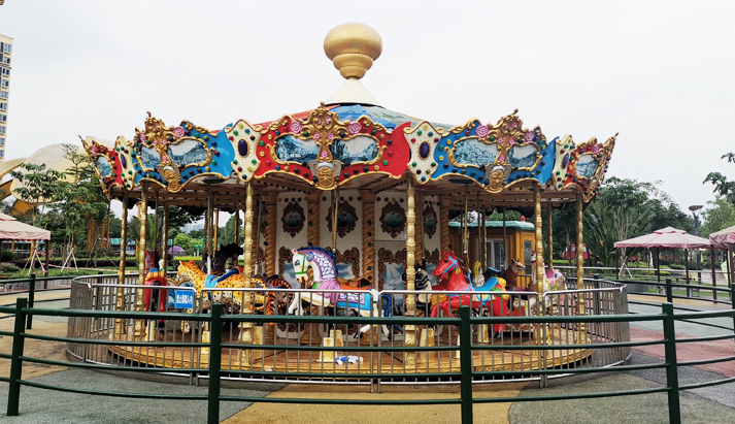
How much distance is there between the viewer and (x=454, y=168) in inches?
268

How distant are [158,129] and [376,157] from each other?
11.1 feet

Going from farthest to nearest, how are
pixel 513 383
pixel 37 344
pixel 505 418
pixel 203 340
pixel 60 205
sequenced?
pixel 60 205 > pixel 37 344 > pixel 203 340 > pixel 513 383 > pixel 505 418

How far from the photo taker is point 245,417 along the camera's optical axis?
476 centimetres

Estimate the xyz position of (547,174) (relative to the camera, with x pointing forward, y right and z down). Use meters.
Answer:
(7.45, 2.90, -0.60)

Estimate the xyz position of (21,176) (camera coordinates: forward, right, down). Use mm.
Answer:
(28672, -21407, -2166)

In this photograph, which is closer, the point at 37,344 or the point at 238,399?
the point at 238,399

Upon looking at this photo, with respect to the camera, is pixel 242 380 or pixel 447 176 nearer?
pixel 242 380

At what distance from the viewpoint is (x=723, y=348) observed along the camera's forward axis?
9055 mm

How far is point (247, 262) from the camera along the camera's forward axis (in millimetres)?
6879

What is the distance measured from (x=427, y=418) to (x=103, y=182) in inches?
290

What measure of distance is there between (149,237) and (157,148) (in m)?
33.7

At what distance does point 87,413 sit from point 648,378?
7.05m

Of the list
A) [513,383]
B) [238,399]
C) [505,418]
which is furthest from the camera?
[513,383]

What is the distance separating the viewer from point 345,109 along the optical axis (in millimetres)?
8875

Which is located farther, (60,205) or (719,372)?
(60,205)

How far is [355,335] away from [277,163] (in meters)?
3.03

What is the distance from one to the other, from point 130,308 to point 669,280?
9.91 m

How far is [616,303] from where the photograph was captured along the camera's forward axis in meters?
7.20

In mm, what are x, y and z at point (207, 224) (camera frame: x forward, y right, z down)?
(9703, -3342, 259)

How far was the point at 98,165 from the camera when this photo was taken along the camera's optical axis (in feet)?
27.9

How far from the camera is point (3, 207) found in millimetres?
54094

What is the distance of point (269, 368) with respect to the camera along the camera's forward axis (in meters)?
6.12
